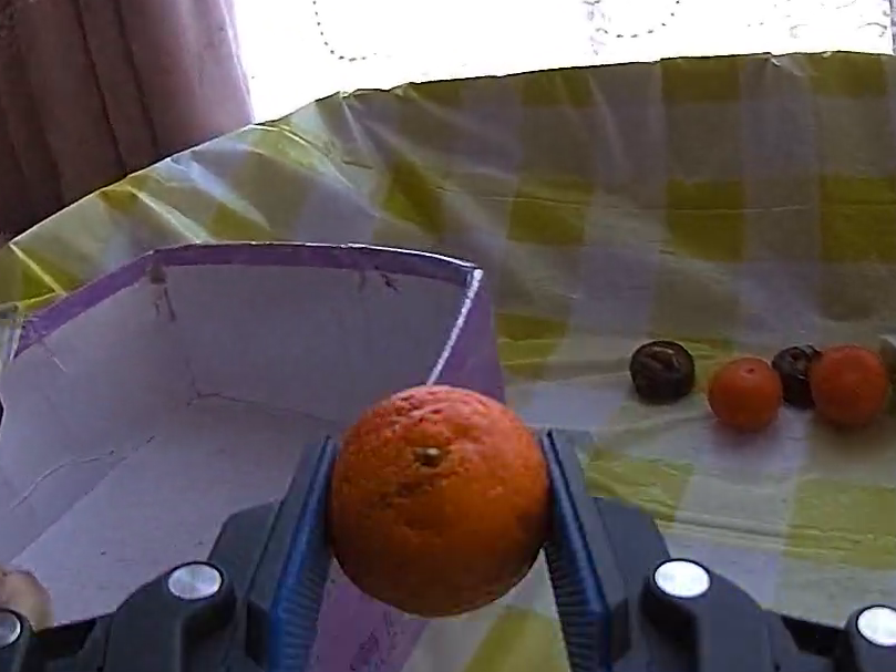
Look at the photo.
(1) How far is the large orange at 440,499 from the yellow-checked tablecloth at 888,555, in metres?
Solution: 0.270 m
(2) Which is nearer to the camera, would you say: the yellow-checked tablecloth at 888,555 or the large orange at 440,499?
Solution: the large orange
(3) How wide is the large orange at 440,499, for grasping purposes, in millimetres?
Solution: 34 mm
